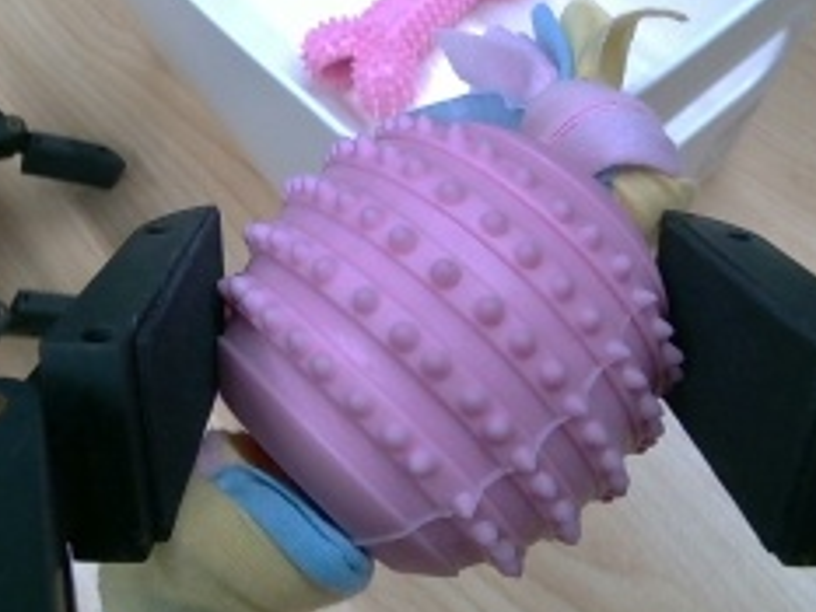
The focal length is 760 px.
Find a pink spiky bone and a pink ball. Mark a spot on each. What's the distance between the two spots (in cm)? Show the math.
Pink spiky bone: at (365, 50), depth ≈ 31.7 cm
Pink ball: at (453, 358), depth ≈ 7.5 cm
Gap across the image ≈ 9.0 cm
Depth gap = 31.7 − 7.5 = 24.2 cm
Total distance = √(gap across the image² + depth gap²) = √(9.0² + 24.2²) = 25.8 cm
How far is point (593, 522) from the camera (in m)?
0.259
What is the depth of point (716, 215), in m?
0.305
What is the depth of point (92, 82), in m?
0.377
